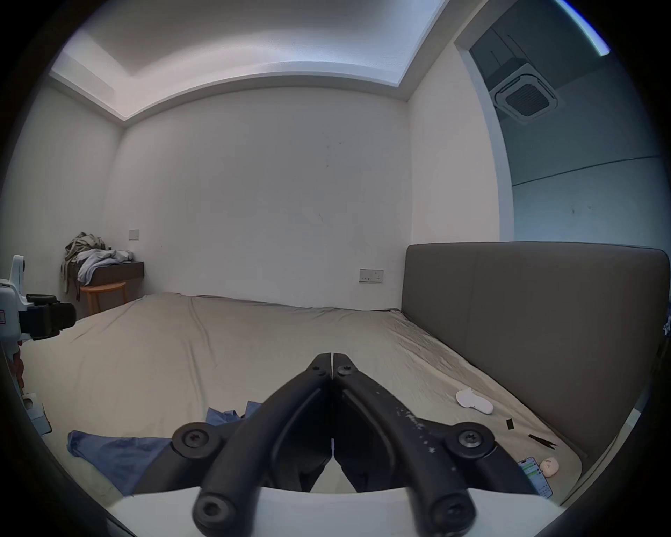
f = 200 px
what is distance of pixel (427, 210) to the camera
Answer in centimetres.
117.6 cm
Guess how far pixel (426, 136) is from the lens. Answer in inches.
43.6 in
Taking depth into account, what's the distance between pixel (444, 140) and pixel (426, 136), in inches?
9.9 in
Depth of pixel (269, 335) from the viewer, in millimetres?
874 mm
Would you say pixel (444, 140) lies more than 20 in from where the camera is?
yep
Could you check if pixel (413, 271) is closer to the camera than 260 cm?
yep
